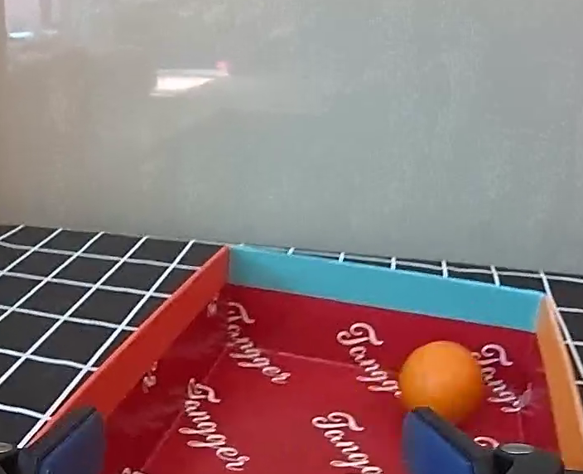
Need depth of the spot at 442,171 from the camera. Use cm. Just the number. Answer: 48.8
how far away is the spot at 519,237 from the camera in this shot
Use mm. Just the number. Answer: 493
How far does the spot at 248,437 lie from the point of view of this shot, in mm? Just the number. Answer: 263
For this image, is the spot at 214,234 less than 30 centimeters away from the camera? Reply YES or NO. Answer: NO
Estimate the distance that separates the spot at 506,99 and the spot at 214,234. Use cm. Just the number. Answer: 27.0
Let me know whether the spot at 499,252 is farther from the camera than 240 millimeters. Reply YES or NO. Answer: YES
